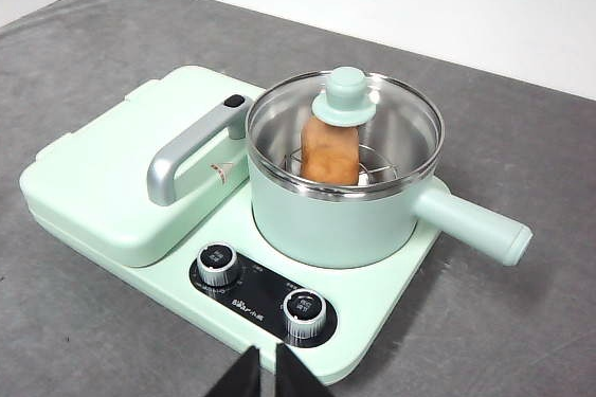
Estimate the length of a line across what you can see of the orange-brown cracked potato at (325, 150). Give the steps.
Physical span ≈ 4.5 cm
Edges: (302, 150), (358, 150)
Apparent span = 358 - 302 = 56 px
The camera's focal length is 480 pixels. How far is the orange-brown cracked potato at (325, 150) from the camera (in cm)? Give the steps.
Depth = focal length × physical span / apparent span = 480 × 4.5 / 56 = 38.6 cm
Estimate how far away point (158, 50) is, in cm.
77.1
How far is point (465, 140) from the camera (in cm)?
59.4
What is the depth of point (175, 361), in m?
0.413
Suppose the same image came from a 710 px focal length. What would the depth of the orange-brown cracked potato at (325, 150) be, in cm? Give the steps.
Depth = focal length × physical span / apparent span = 710 × 4.5 / 56 = 57.1 cm
